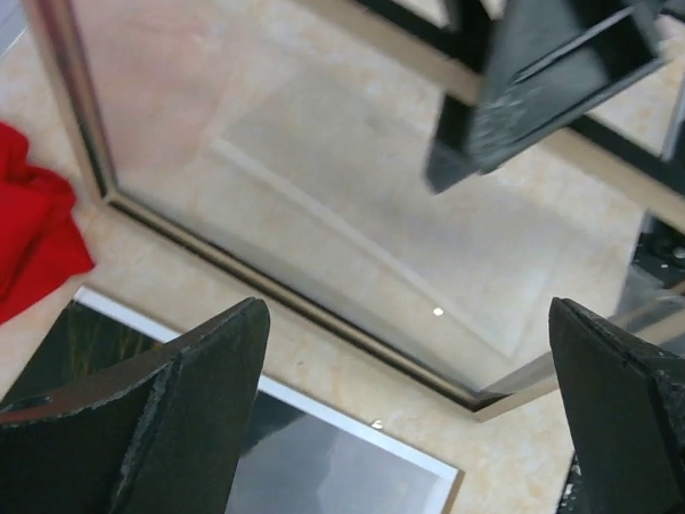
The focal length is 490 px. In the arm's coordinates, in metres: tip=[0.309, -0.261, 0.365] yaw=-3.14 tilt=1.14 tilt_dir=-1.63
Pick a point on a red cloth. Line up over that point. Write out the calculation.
Red cloth: pixel (0, 246)
Spot straight below the gripper: (352, 354)
Error right in the image ≈ -0.292 m
Error up in the image ≈ 0.077 m
Image right, in the arm's axes = (cos(yaw), sin(yaw)) = (cos(-3.14), sin(-3.14)) = (-1.000, -0.002)
Image up, in the arm's axes = (-sin(yaw), cos(yaw)) = (0.002, -1.000)
Move = error right · image right + error up · image up = -0.292 · (-1.000, -0.002) + 0.077 · (0.002, -1.000) = (0.292, -0.076) m
New position = tip + move = (0.309, -0.261) + (0.292, -0.076) = (0.601, -0.337) m
Distance to move = √(0.292² + (-0.076)²) = 0.302 m
Lined up already (within 0.02 m)? 0.302 ≥ 0.02, so no
